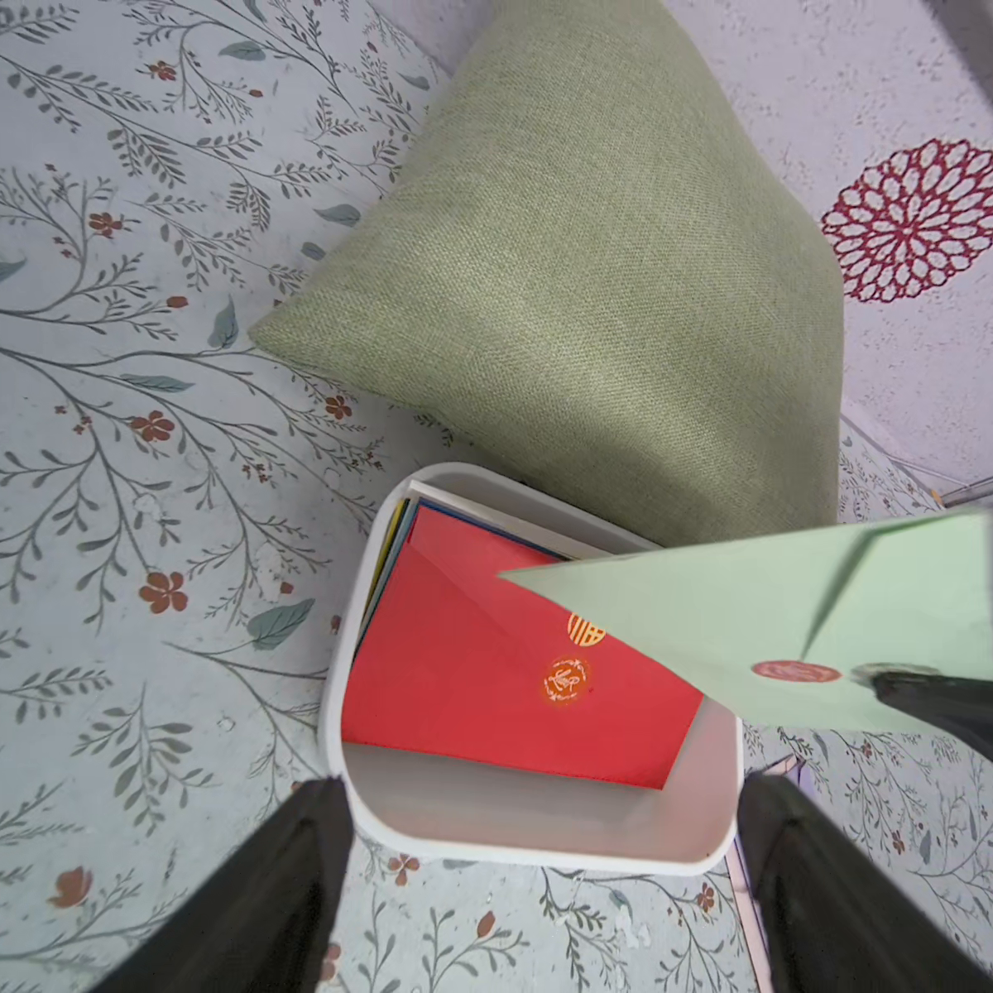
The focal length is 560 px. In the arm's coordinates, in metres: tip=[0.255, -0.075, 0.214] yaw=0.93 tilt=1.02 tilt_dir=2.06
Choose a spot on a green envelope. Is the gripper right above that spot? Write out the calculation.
Green envelope: pixel (793, 619)
Spot straight below the gripper: (296, 773)
Offset right in the picture ≈ 0.087 m
Offset up in the picture ≈ 0.040 m
Picture right, in the arm's axes = (cos(yaw), sin(yaw)) = (cos(0.93), sin(0.93)) = (0.598, 0.802)
Picture up, in the arm's axes = (-sin(yaw), cos(yaw)) = (-0.802, 0.598)
Move = offset right × picture right + offset up × picture up = 0.087 × (0.598, 0.802) + 0.040 × (-0.802, 0.598) = (0.020, 0.094) m
Goal = tip + move = (0.255, -0.075) + (0.020, 0.094) = (0.275, 0.019) m
Length of the move = √(0.020² + 0.094²) = 0.096 m
Lined up (within 0.02 m)? 0.096 ≥ 0.02, so no
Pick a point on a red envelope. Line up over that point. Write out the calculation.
Red envelope: pixel (475, 688)
Spot straight below the gripper: (296, 773)
Offset right in the picture ≈ 0.064 m
Offset up in the picture ≈ 0.034 m
Picture right, in the arm's axes = (cos(yaw), sin(yaw)) = (cos(0.93), sin(0.93)) = (0.598, 0.802)
Picture up, in the arm's axes = (-sin(yaw), cos(yaw)) = (-0.802, 0.598)
Move = offset right × picture right + offset up × picture up = 0.064 × (0.598, 0.802) + 0.034 × (-0.802, 0.598) = (0.011, 0.072) m
Goal = tip + move = (0.255, -0.075) + (0.011, 0.072) = (0.266, -0.003) m
Length of the move = √(0.011² + 0.072²) = 0.073 m
Lined up already (within 0.02 m)? 0.073 ≥ 0.02, so no
